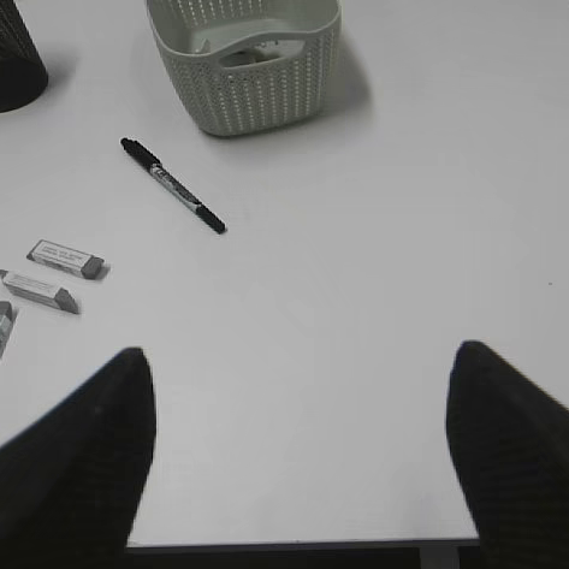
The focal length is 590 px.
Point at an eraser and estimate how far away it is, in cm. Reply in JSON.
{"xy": [78, 264], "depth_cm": 42.7}
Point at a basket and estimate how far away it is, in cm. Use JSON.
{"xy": [241, 81], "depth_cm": 47.9}
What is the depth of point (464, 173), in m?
0.475
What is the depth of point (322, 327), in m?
0.395
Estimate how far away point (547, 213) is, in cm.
44.5
